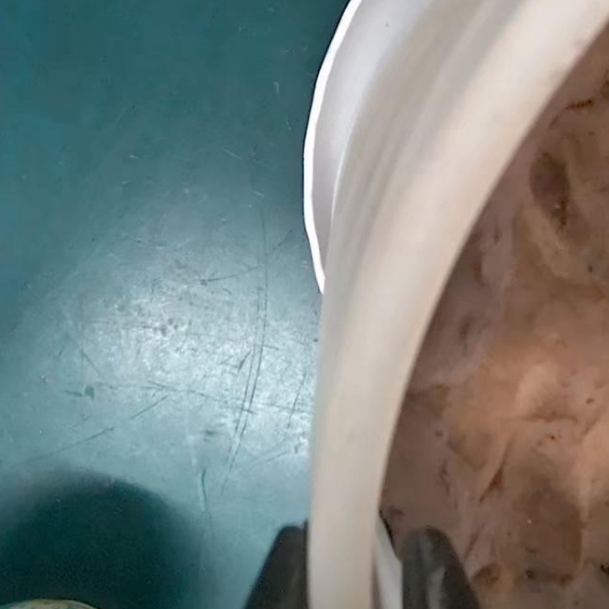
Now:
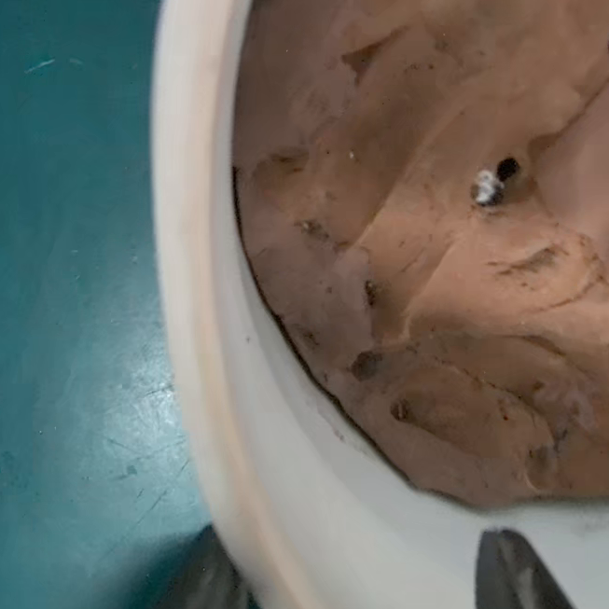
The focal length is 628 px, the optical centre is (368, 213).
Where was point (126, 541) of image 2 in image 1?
[52, 457]
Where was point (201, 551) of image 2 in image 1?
on the gripper
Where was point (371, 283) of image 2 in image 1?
moved
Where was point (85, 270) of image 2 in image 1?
[134, 179]
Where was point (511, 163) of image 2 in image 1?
moved
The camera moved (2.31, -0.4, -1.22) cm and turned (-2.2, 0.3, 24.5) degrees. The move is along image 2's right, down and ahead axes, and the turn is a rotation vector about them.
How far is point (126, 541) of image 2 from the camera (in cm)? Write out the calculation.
In image 1: (52, 457)
Lens distortion: small, but non-square pixels can throw off triangulation
Estimated depth ≈ 26.6 cm
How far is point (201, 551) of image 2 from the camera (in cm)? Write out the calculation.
In image 1: it moves with the camera, so can't triangulate
Estimated depth ≈ 8.6 cm
